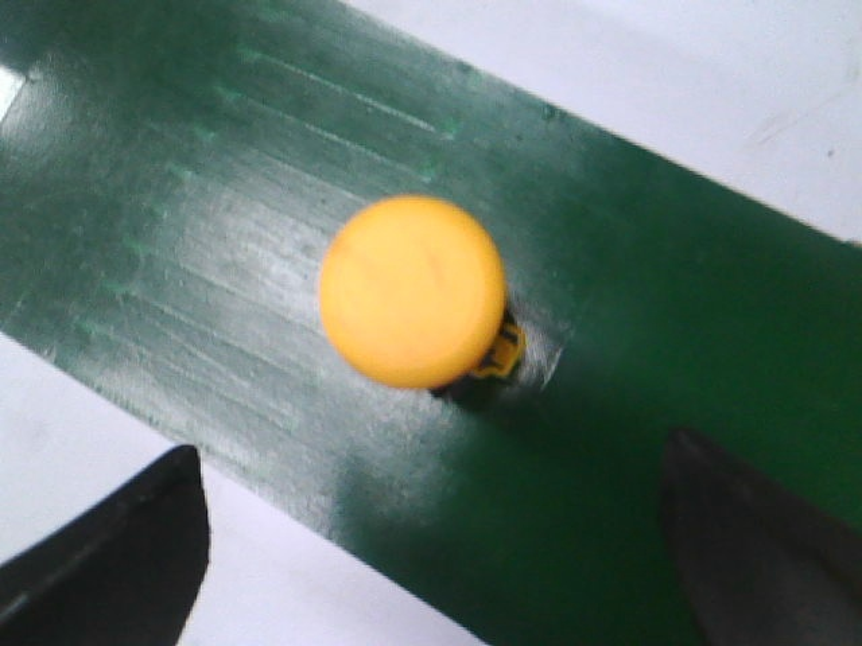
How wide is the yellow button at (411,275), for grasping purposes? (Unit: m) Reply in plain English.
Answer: Measured across, the yellow button at (411,275) comes to 0.038 m.
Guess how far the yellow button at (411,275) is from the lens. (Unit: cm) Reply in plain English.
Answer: Relative to the camera, the yellow button at (411,275) sits at a depth of 13.2 cm.
